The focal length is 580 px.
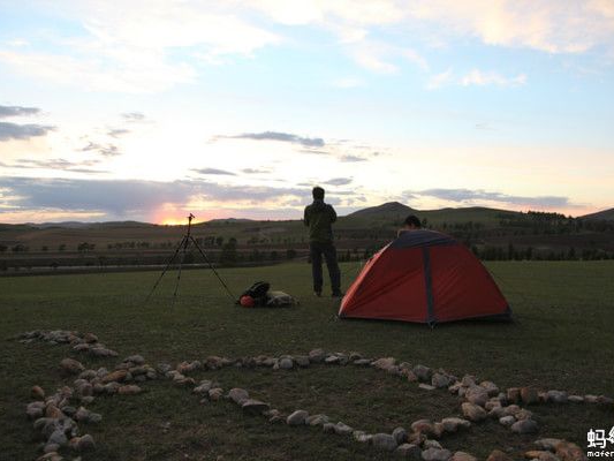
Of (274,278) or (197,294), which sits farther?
(274,278)

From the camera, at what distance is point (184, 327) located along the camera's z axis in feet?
39.2

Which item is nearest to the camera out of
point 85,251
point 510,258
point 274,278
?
point 274,278

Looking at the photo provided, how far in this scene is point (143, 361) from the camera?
891cm

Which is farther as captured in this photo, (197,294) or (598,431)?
(197,294)

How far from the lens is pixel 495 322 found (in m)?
12.5

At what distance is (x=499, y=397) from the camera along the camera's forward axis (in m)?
7.04

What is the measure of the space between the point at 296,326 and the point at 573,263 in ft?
73.7

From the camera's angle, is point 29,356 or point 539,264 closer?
point 29,356

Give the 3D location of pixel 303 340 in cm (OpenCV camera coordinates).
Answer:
(-6, 205, 1073)

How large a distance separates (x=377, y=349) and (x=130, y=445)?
5.08 m

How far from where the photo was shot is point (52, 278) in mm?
25903

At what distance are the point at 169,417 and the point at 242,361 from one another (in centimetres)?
224

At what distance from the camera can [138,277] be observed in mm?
25524

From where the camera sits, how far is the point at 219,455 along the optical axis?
5.70 meters

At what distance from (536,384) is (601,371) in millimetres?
1314

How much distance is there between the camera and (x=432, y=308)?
12008mm

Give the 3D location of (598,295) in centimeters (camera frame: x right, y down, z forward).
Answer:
(838, 187, 1659)

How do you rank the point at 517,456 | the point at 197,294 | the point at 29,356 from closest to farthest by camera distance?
the point at 517,456
the point at 29,356
the point at 197,294

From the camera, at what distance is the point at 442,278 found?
40.7ft

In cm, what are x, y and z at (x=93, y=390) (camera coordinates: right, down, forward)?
(-277, 208, 748)

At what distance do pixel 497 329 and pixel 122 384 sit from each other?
24.6 feet

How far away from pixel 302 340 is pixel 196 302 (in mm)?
5575
